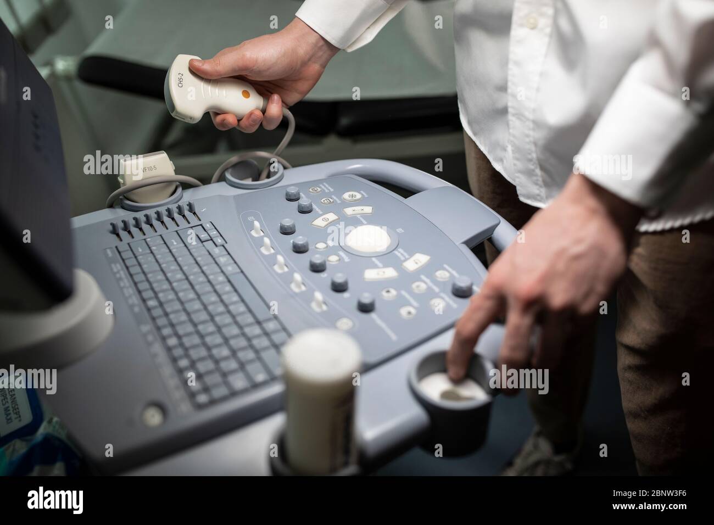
* **the keyboard near 205,312 camera depth:** 30 inches
* **depth at the gray plastic housing near 256,413:** 27 inches
* **depth at the white shirt cuff near 637,144:** 27 inches
* **Distance (the gray plastic housing near 256,413, the cup holder near 453,403):** 7 inches
* **the cup holder near 453,403 camera range:** 26 inches
* **true distance the keyboard near 205,312 to the white shirt cuff near 637,144:** 18 inches
